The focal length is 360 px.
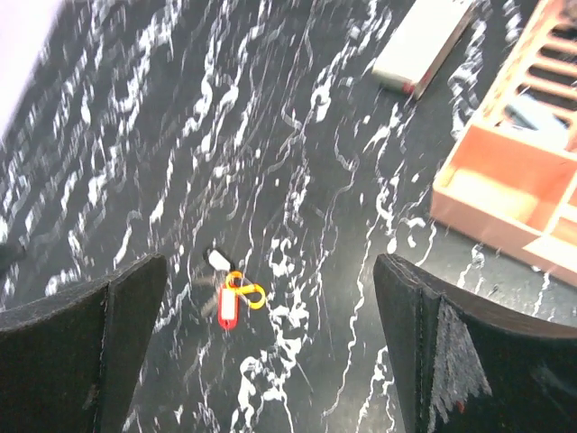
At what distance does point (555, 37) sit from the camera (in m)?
0.355

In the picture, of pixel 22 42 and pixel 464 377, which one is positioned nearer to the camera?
pixel 464 377

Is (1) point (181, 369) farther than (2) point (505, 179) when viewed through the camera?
Yes

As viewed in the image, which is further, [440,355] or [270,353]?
[270,353]

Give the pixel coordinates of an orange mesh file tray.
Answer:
(504, 190)

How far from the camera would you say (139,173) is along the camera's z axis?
0.495 meters

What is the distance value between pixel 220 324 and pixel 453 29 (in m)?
0.400

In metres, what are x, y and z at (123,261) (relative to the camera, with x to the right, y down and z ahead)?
(-0.218, 0.054, 0.465)

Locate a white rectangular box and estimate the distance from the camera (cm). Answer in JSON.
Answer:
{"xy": [425, 41], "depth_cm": 36.7}

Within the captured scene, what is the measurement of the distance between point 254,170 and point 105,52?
37.7cm

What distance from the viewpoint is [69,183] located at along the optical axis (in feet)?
1.760

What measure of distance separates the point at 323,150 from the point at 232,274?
0.585ft

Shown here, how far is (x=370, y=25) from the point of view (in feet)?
1.428

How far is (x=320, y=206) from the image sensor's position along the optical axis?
1.303 feet

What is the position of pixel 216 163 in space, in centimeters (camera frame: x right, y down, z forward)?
(-9.3, -7.2, 45.7)

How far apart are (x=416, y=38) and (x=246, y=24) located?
0.823ft

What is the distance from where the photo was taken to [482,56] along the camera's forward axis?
1.248ft

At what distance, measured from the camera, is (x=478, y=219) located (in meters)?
0.284

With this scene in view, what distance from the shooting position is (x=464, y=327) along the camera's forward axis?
0.257ft
